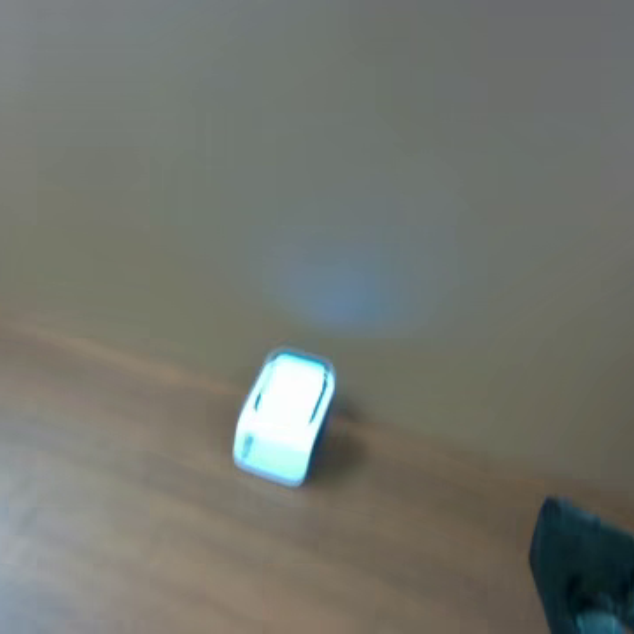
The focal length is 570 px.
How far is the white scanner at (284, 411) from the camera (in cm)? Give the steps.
True size ≈ 16.1 cm
Edge pixels: (263, 476), (304, 352)
Size in pixels = √((304 - 263)² + (476 - 352)²) = 131 px
Depth = focal length × true size / size in pixels = 570 × 16.1 / 131 = 70.1 cm
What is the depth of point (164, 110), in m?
0.691
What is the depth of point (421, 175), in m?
0.611
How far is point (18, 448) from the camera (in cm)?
66.5
